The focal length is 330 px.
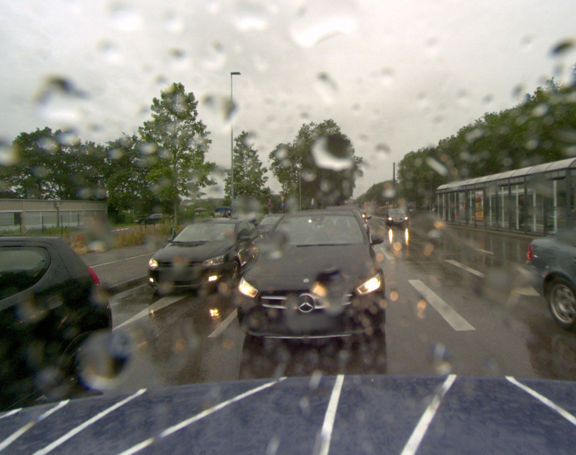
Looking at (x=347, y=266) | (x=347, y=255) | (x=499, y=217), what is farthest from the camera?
(x=499, y=217)

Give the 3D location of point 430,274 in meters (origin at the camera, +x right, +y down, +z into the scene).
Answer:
(3.50, 1.14, 7.61)

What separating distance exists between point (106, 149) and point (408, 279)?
64.9m

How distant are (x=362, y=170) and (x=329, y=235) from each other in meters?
59.1

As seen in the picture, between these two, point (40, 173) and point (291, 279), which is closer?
point (291, 279)

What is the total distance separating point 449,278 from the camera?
275 inches

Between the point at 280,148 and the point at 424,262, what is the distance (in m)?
53.2

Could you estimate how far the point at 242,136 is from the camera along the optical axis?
31.5 meters

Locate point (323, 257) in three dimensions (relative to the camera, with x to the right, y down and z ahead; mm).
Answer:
(513, 399, 4458)

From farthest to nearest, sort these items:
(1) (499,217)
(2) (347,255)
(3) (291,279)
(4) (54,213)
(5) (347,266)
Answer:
(4) (54,213)
(1) (499,217)
(2) (347,255)
(5) (347,266)
(3) (291,279)

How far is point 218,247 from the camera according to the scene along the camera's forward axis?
294 inches

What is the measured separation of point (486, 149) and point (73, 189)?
7639 centimetres

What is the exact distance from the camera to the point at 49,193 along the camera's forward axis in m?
75.6

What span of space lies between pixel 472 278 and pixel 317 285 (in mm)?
4966

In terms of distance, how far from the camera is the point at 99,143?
2497 inches

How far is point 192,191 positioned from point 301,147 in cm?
4301

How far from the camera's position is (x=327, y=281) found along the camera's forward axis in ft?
12.1

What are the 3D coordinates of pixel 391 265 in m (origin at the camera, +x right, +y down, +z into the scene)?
(2.98, 1.08, 9.03)

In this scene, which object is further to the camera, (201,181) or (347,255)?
(201,181)

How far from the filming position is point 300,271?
4069mm

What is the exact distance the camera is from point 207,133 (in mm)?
20238

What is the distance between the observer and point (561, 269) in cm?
341

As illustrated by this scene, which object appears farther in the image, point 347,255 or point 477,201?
point 477,201
